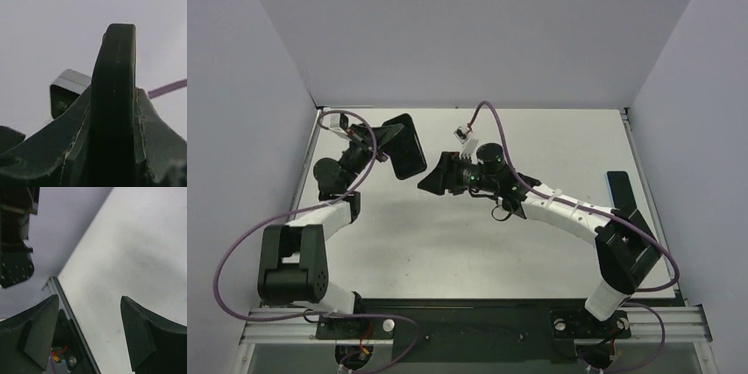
Q1. What is the distance between the camera and point <122, 131>?
[a] 5 centimeters
[b] 21 centimeters
[c] 2 centimeters
[d] 10 centimeters
A1. d

Q2. Checking: how far is point <82, 126> from my camera right now?
[a] 4 centimeters
[b] 10 centimeters
[c] 7 centimeters
[d] 16 centimeters
A2. b

Q3. Depth of point <174, 97> from the viewer?
[a] 97 centimeters
[b] 208 centimeters
A3. a

Q4. What distance separates point <60, 4> from point <82, 126>?
[a] 716 centimeters
[b] 350 centimeters
[c] 171 centimeters
[d] 83 centimeters
A4. d

Q5. From the camera, how far is point <60, 4>?
[a] 90 centimeters
[b] 157 centimeters
A5. a

Q6. How far away does point <153, 162> sit from the point where this was shot?
[a] 3 centimeters
[b] 8 centimeters
A6. b

